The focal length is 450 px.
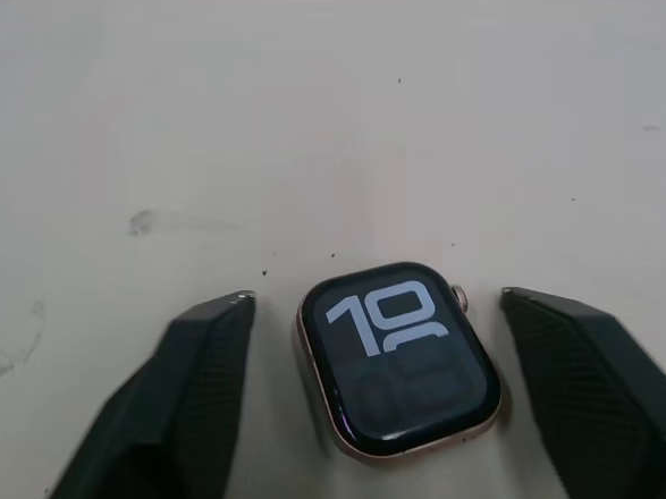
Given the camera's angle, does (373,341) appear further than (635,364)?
Yes

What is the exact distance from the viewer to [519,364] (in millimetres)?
99

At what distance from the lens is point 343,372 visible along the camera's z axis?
0.088 metres

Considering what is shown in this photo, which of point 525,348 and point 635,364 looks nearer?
point 635,364

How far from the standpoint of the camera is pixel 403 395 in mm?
86

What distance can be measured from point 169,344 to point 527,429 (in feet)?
0.248

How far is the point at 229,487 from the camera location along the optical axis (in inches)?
3.38

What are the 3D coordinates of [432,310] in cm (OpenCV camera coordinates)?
(2.2, 1.3, 9.6)

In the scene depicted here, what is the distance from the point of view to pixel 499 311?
107 millimetres

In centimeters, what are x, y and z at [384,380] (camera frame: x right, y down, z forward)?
(1.0, 2.6, 8.7)

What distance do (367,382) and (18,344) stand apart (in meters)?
0.085

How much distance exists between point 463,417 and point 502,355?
2.4cm

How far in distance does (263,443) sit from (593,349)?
0.065 meters

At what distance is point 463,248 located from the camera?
118mm

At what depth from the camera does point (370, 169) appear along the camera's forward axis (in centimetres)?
13.6

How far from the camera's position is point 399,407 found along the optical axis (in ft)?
0.276

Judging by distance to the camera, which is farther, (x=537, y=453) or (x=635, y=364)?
(x=537, y=453)

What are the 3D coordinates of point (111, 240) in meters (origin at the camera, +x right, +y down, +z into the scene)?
(-0.062, -0.002, 0.123)

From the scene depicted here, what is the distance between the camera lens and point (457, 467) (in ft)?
0.294

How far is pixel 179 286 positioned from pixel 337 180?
5.5 centimetres
